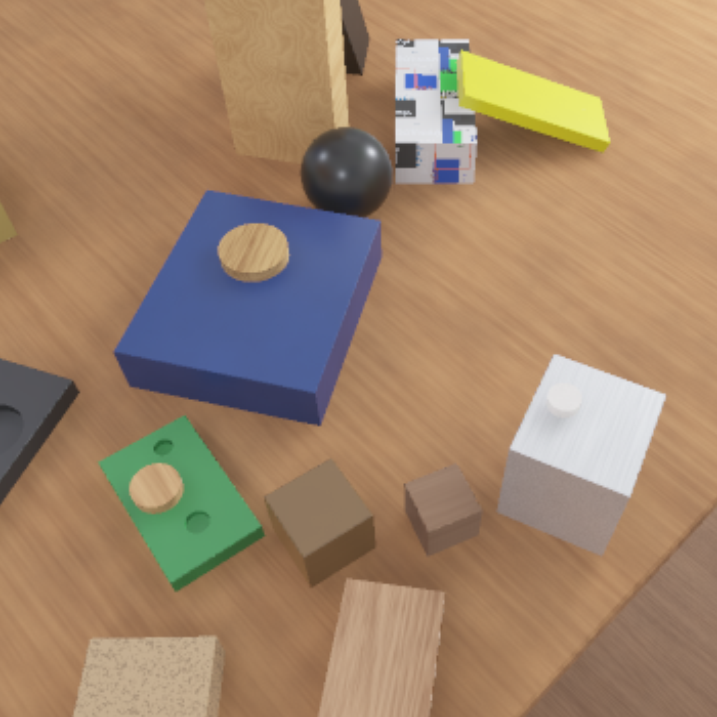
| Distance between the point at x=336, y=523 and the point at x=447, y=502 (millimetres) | 62 |
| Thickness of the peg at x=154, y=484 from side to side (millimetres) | 28 |
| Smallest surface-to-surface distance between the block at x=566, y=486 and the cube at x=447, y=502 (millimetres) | 16 |
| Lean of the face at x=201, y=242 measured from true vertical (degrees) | 90 |
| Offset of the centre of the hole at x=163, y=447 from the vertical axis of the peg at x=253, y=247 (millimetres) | 139 |
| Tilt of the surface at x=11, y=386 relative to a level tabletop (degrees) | 0 |
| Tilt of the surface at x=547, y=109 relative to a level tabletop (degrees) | 19 |
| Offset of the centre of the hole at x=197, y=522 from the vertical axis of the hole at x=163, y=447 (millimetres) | 55 |
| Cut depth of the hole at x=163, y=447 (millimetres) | 5 |
